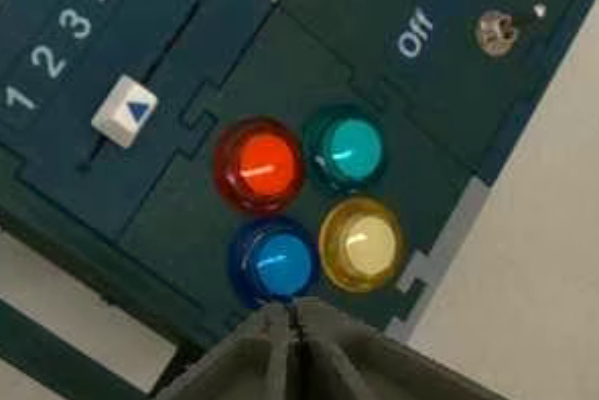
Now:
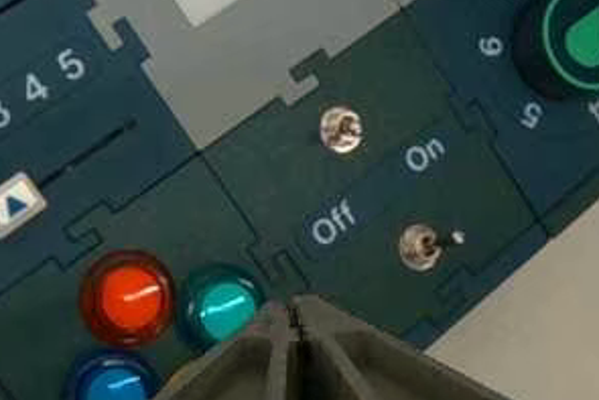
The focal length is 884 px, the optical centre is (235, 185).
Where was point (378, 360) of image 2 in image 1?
on the gripper
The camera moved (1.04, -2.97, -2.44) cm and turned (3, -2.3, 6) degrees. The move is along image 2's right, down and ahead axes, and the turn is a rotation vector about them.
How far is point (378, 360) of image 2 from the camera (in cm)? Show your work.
Match in image 1: it moves with the camera, so can't triangulate
Estimated depth ≈ 10.9 cm
